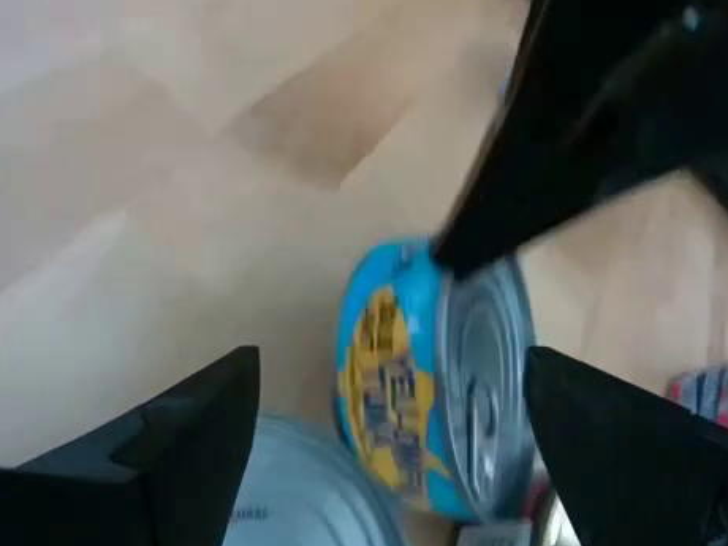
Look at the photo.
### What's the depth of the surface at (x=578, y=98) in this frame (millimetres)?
99 mm

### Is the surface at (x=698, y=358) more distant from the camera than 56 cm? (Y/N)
N

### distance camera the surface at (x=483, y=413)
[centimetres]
13.9 cm

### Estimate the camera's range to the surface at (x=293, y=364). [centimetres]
16.4 cm

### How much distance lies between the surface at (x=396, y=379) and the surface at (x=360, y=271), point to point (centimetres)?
3.5 cm

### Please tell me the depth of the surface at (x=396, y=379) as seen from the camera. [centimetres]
12.6 cm

